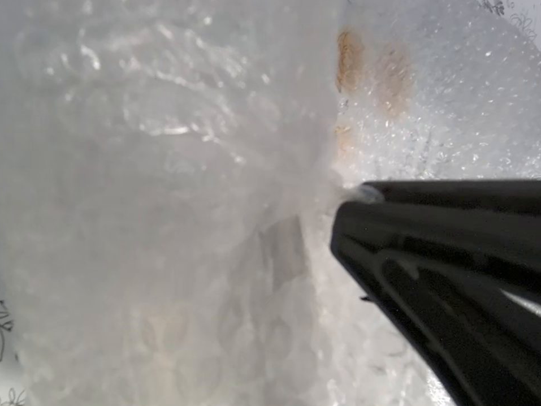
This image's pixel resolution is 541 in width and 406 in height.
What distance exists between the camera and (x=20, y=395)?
4.09 inches

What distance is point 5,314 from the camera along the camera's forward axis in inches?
3.94

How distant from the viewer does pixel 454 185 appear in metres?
0.10

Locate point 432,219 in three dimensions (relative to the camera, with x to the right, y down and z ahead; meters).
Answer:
(0.032, 0.004, 0.090)

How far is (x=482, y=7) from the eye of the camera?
323mm

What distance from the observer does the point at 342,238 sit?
10.4cm

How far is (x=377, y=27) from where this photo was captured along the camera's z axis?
0.23m

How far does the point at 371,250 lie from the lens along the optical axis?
9.8 centimetres

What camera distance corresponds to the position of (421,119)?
0.27 m

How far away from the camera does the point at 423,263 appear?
0.300ft
